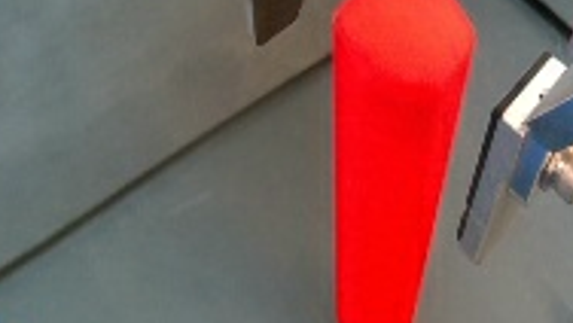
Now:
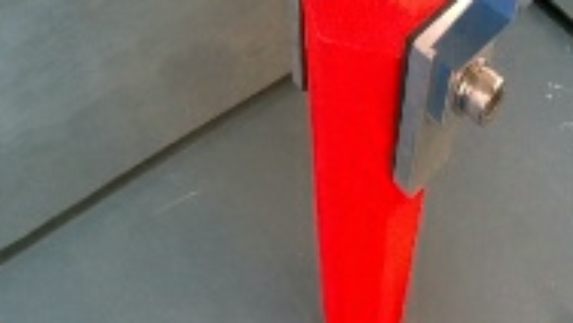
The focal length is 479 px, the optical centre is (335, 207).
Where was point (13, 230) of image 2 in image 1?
[32, 234]
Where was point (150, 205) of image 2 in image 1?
[163, 208]
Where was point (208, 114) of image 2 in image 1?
[216, 118]
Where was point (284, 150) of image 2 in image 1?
[290, 152]
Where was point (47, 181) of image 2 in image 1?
[63, 187]
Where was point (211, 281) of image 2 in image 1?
[224, 280]
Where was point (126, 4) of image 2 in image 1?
[137, 14]
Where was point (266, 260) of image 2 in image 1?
[276, 259]
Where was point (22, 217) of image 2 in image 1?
[40, 222]
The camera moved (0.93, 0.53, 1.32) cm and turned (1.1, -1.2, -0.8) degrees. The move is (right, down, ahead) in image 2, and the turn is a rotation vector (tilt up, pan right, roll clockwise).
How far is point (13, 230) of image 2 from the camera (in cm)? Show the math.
In image 1: (32, 234)
Lens distortion: small, but non-square pixels can throw off triangulation
Depth by eye ~ 26.1 cm
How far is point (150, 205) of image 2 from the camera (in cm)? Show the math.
In image 1: (163, 208)
Lens distortion: small
Without the rotation = (163, 208) rotated by (-1.1, 1.2, 0.8) degrees = (174, 215)
Shift in x = 174 - 150 = 24 px
Pixels from centre = 174 - 335 = -161 px
Depth = (focal length * move right - pixels from centre * move ahead) / shift = (479 * 0.93 - (-161) * 1.32) / 24 = (445.47 - (-212.52)) / 24 = 657.99 / 24 = 27.4 cm
